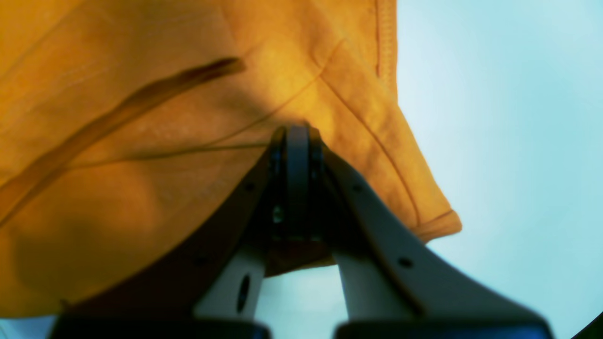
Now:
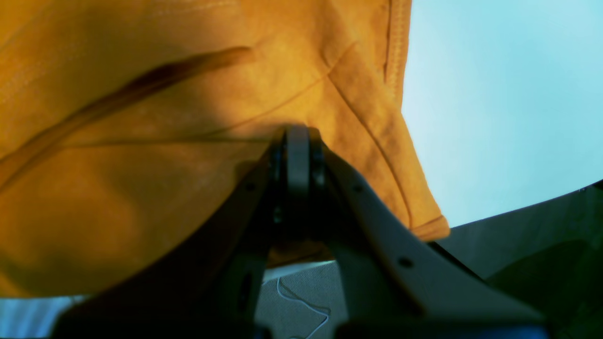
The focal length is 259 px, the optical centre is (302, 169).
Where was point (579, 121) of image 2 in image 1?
hidden
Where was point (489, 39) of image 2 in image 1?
hidden
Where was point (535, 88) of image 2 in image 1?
hidden
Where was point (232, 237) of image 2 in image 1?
on the gripper
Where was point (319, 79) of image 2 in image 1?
moved
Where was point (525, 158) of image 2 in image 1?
out of view
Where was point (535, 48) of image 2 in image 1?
hidden
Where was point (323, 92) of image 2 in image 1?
moved
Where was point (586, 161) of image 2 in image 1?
out of view
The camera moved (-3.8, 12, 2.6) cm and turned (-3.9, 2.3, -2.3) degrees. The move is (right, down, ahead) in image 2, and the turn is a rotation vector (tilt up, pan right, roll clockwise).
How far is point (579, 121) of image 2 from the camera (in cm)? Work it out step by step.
Match in image 1: hidden, so can't triangulate
Estimated depth ≈ 14.7 cm
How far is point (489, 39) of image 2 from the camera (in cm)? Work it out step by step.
Match in image 1: hidden, so can't triangulate
Estimated depth ≈ 12.1 cm
